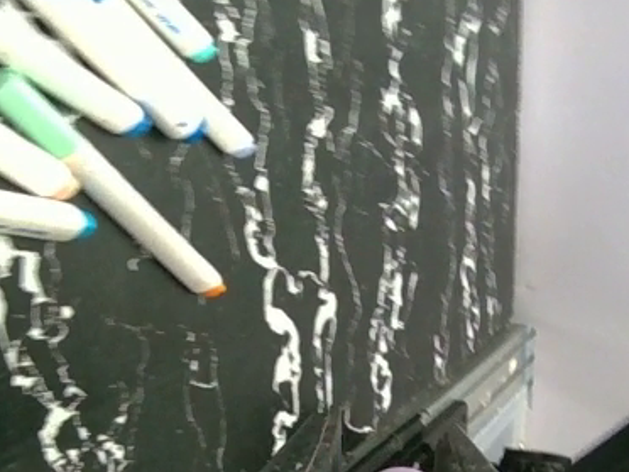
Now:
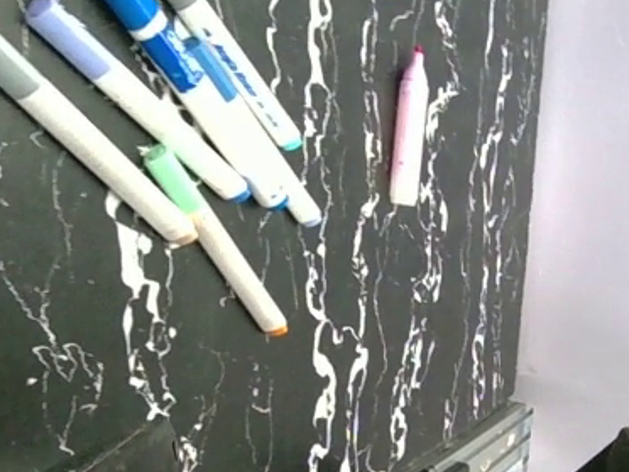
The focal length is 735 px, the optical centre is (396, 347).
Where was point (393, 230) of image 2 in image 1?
[353, 150]
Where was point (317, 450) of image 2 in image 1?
[282, 418]
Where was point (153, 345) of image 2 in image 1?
[40, 332]
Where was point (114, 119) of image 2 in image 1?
out of view
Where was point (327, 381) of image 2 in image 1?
[286, 338]
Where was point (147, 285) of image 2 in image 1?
[20, 257]
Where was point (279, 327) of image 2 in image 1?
[215, 286]
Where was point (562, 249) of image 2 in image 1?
[557, 152]
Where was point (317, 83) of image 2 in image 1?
out of view
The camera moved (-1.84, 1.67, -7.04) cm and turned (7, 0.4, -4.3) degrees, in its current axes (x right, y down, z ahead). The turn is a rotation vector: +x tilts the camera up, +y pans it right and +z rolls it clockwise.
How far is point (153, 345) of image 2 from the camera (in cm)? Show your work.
In image 1: (40, 332)
Lens distortion: small
Corrected for the turn = (40, 332) rotated by (-7, -0.4, 4.3) degrees = (31, 395)
Disparity in x = 31 - 153 = -122 px
Pixels from centre = 31 - 396 = -365 px
Depth = (focal length × move right - pixels from centre × move ahead) / disparity = (735 × (-1.84) - (-365) × (-7.04)) / (-122) = (-1352.4 - 2569.6) / (-122) = -3922 / (-122) = 32.1 cm
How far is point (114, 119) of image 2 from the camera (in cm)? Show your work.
In image 1: out of view, so can't triangulate
Estimated depth ≈ 28.4 cm
